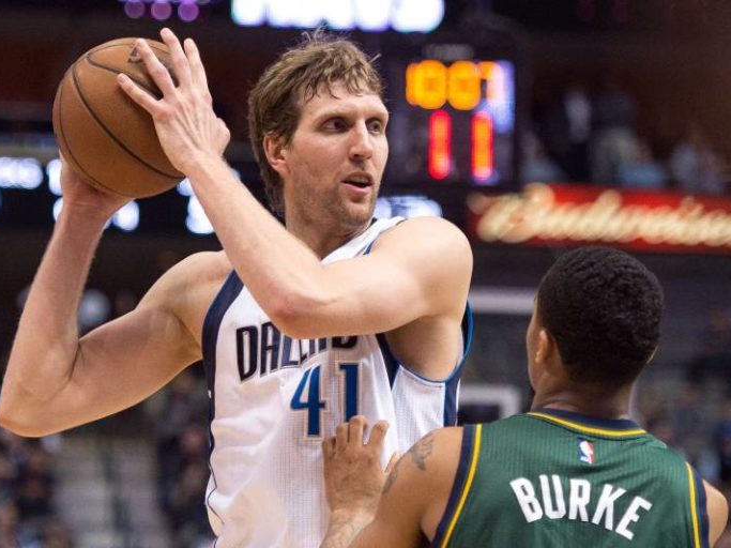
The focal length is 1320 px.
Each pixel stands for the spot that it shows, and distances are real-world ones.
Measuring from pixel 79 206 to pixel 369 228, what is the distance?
0.77 meters

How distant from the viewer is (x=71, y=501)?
11.9 metres

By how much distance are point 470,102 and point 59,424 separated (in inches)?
238

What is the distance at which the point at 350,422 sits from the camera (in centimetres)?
289

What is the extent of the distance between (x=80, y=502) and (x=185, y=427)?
3.97 ft

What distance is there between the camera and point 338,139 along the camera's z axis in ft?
10.1

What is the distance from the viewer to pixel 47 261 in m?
3.39

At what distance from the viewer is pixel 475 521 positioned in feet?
7.79

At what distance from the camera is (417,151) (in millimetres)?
9001

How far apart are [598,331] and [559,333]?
0.26 ft

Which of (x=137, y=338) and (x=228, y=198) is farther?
(x=137, y=338)

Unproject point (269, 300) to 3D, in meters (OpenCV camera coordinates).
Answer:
(-0.19, 0.05, 2.63)

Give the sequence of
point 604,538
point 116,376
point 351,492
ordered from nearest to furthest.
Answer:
1. point 604,538
2. point 351,492
3. point 116,376

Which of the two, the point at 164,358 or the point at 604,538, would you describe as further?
the point at 164,358

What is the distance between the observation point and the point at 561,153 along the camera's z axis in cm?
1425

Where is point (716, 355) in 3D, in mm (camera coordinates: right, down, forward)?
(3730, 870, 14054)

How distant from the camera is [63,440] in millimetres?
12892

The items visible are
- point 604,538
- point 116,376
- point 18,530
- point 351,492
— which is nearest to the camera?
point 604,538

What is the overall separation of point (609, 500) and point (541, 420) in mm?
197

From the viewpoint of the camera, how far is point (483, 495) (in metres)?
2.39

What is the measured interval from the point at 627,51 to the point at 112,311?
740cm

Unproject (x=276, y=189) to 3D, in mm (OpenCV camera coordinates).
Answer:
(-228, -216, 3394)

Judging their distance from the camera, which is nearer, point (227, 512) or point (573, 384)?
point (573, 384)
